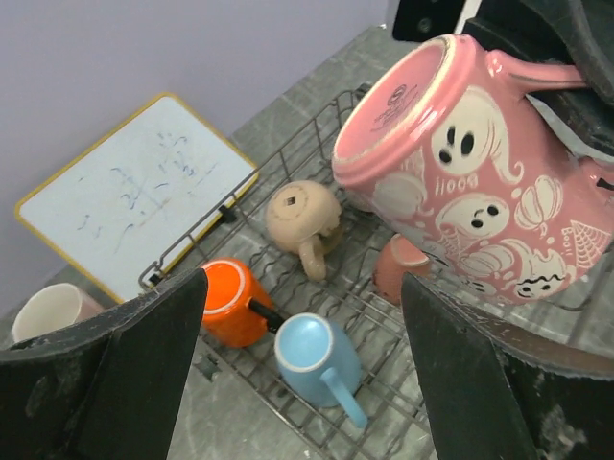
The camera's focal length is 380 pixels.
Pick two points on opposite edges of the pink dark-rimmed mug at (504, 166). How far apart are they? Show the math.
Physical size ≈ 13.2 cm
Edge pixels: (391, 68), (603, 252)
Apparent size = sqrt((603 - 391)^2 + (252 - 68)^2) = 281 px
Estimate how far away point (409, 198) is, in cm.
16.5
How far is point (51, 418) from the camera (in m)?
0.066
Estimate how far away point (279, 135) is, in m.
0.730
